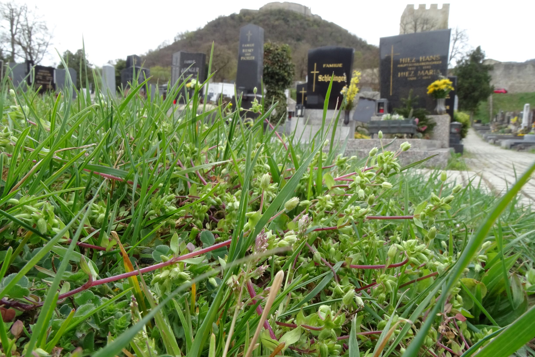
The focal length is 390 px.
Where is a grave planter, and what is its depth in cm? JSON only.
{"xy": [392, 126], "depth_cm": 418.3}
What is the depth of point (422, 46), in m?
5.099
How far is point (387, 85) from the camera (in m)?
5.388
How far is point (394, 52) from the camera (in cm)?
526.9
